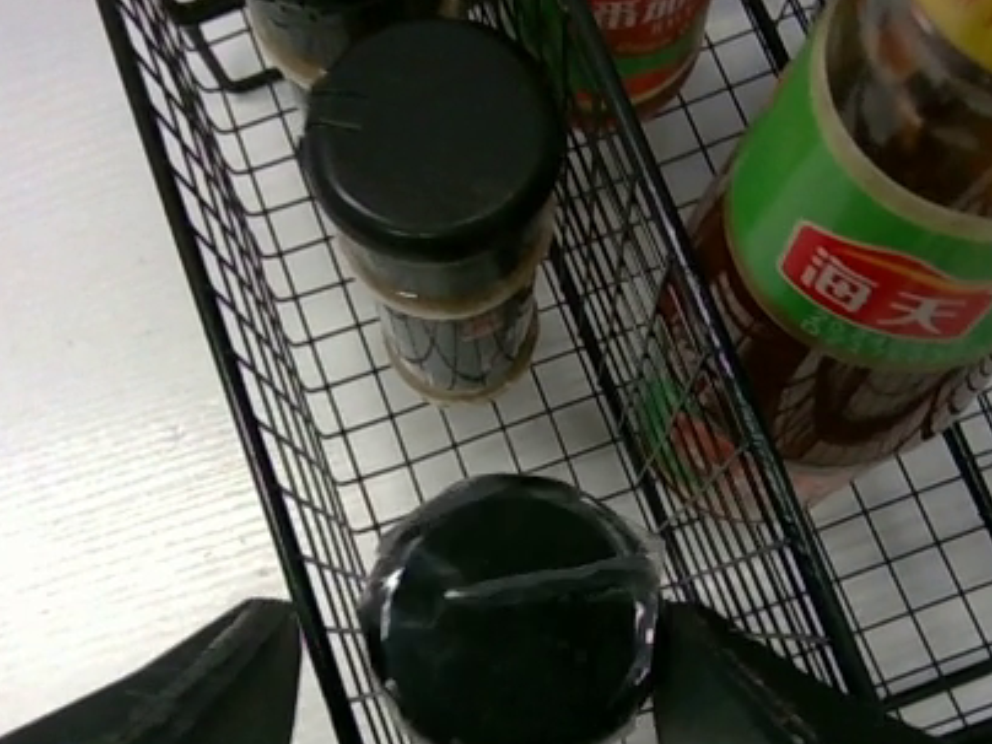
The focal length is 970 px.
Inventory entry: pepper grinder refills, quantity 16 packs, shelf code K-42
1. Would you say the reddish-brown sauce bottle at (922, 224) is left or right of the gripper?
Right.
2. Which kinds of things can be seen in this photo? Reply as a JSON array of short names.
["black-lidded jars", "bottle with a green and red label", "bottle with a red label", "black wire basket", "white surface", "gripper fingers"]
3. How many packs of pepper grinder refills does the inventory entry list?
16 packs
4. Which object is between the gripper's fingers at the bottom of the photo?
a jar with a black lid
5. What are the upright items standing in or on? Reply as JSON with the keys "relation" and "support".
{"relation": "in", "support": "black wire basket"}
